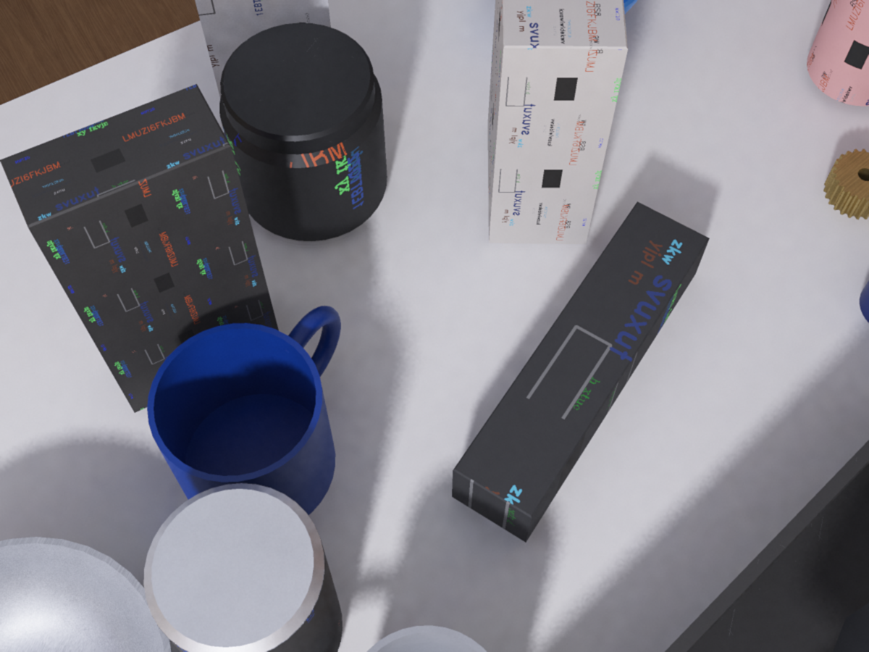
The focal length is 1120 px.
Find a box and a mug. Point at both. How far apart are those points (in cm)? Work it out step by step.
Box: at (145, 232), depth ≈ 48.7 cm
Mug: at (248, 408), depth ≈ 60.5 cm
Gap in the image plane ≈ 9.0 cm
Depth gap = 60.5 - 48.7 = 11.8 cm
Distance = √(gap in the image plane² + depth gap²) = √(9.0² + 11.8²) = 14.8 cm
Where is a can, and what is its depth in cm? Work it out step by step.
Position in the image: (242, 575)
Edge pixels: (145, 567), (329, 567)
Span in pixels = 329 - 145 = 184 px
Real span ≈ 7.5 cm
Distance from the camera = focal length × real span / span in pixels = 1120 × 7.5 / 184 = 45.7 cm
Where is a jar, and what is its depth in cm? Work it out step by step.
Position in the image: (305, 130)
Edge pixels: (281, 25), (334, 237)
Span in pixels = √((334 - 281)² + (237 - 25)²) = 219 px
Real span ≈ 12.2 cm
Distance from the camera = focal length × real span / span in pixels = 1120 × 12.2 / 219 = 62.4 cm
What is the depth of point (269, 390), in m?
0.60
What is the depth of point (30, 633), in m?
0.54
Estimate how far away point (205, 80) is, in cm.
72.1
